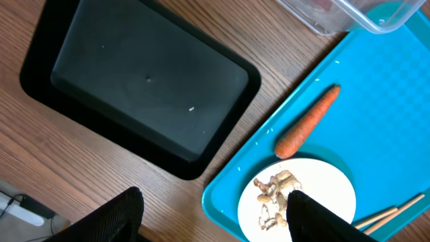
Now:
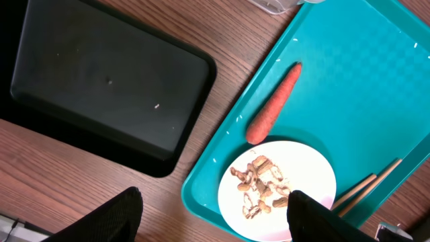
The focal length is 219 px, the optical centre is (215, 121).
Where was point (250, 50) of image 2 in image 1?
[291, 66]
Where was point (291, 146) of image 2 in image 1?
[318, 165]
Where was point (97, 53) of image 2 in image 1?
[141, 50]
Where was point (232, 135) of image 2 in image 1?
[261, 146]
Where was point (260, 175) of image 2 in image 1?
[282, 189]
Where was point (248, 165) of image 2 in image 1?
[272, 177]
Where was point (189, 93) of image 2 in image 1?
[225, 101]
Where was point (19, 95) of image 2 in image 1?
[58, 81]
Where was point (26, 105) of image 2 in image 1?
[63, 92]
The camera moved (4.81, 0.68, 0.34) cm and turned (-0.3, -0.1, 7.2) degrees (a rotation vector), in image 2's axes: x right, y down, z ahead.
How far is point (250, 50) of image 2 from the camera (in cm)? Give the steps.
Same point in image 1: (291, 66)
Lens distortion: small
Corrected for the turn = (291, 66) rotated by (0.3, 0.1, -7.2) degrees = (284, 56)
Shift in x = 284 - 250 = 34 px
Pixels from centre = 284 - 215 = 69 px
Depth = (focal length * move right - pixels from centre * move ahead) / shift = (219 * 4.81 - 69 * 0.34) / 34 = (1053.39 - 23.46) / 34 = 1029.93 / 34 = 30.3 cm
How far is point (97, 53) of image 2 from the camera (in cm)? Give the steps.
Same point in image 1: (141, 50)
Lens distortion: small
Corrected for the turn = (141, 50) rotated by (0.3, 0.1, -7.2) degrees = (133, 59)
Shift in x = 133 - 97 = 36 px
Pixels from centre = 133 - 215 = -82 px
Depth = (focal length * move right - pixels from centre * move ahead) / shift = (219 * 4.81 - (-82) * 0.34) / 36 = (1053.39 - (-27.88)) / 36 = 1081.27 / 36 = 30.0 cm
